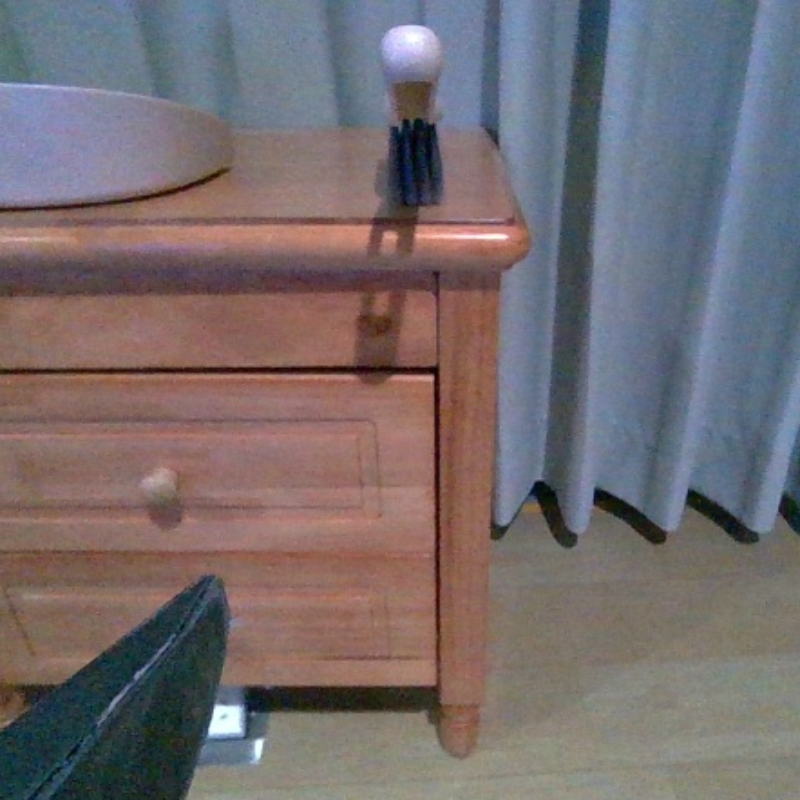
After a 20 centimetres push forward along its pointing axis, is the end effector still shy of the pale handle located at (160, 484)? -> Yes.
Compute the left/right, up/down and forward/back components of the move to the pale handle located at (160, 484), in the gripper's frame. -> Left: 20.4 centimetres, down: 19.1 centimetres, forward: 32.0 centimetres.
